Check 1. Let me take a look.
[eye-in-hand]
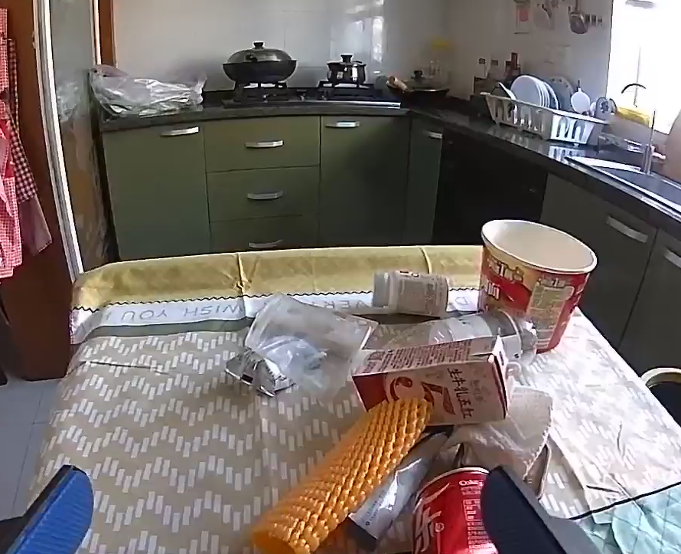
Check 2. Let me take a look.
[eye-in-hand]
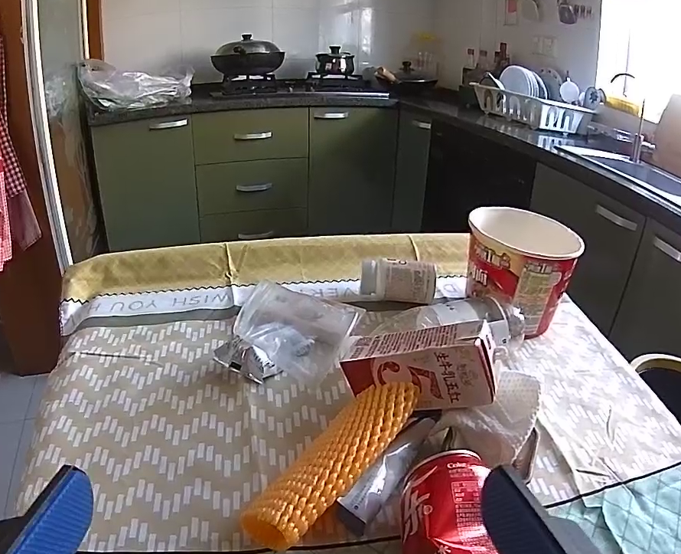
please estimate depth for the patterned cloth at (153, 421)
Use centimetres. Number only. 34
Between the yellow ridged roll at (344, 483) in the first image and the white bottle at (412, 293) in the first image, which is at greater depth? white bottle
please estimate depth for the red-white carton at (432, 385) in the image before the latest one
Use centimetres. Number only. 32
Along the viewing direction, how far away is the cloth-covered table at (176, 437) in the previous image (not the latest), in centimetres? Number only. 34
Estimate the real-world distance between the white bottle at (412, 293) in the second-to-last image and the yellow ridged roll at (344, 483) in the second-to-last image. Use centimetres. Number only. 28
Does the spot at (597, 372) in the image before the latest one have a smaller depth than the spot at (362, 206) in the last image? yes
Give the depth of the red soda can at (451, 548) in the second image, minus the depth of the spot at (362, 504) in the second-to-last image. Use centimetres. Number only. -6
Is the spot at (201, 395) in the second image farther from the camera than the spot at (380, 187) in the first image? no
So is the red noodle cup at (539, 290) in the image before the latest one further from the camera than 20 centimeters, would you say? yes
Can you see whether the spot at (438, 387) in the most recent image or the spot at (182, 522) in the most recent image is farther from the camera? spot at (438, 387) in the most recent image
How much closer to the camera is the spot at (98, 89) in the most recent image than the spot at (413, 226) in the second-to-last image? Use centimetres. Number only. 55
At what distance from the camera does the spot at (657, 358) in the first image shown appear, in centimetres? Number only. 87
